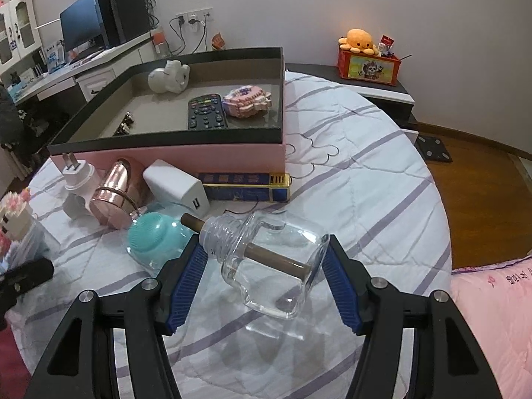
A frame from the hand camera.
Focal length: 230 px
Suppose the orange plush octopus is dragged straight away from the white figurine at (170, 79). Which way does it move in the camera's view, left or right?
right
Rebuilding this photo as paper cutout layers, should the white figurine be placed in front of the orange plush octopus?
yes
Would the white figurine lead if the white cube charger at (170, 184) and the white figurine got reeled in toward the camera together?
no
If the gripper drifted off the orange plush octopus and ended up over the black remote control, which way did it drift, left or right?
left
If paint floods the photo upward from the bottom, does the black remote control stay clear of it longer than the orange plush octopus?
no
If someone claimed the white cube charger is smaller than the orange plush octopus, would they be in error?
no
